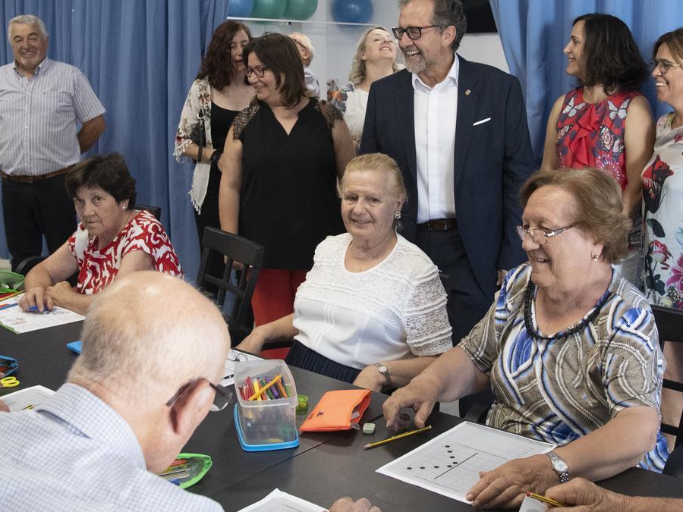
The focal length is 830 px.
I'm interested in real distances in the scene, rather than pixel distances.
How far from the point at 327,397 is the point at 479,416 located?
432 millimetres

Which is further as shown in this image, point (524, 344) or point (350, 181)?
point (350, 181)

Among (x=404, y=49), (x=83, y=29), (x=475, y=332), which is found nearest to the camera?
(x=475, y=332)

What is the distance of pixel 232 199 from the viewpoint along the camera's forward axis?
3.76m

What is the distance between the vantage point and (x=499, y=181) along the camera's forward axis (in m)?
3.18

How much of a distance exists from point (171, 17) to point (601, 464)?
14.0 feet

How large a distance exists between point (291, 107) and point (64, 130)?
2351mm

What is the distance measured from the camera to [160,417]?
115 cm

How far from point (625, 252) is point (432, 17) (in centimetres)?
148

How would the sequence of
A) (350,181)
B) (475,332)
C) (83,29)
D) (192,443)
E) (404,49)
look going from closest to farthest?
(192,443)
(475,332)
(350,181)
(404,49)
(83,29)

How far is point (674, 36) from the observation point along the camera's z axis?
2.77 m

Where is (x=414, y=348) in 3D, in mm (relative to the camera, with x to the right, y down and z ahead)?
(220, 278, 2492)

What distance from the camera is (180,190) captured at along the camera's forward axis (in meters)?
5.20

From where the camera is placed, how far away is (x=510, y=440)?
1.75 m

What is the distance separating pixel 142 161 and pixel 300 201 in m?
2.28

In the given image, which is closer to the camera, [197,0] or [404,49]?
[404,49]

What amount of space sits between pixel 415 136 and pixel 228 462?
1.85 metres

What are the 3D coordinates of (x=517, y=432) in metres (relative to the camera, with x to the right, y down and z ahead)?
(0.43, 0.43, 2.00)

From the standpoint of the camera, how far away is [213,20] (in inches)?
193

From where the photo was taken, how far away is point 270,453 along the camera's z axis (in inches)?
68.1

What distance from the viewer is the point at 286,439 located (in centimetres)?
177

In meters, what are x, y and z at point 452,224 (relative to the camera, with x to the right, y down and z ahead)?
(0.43, -0.12, 3.20)
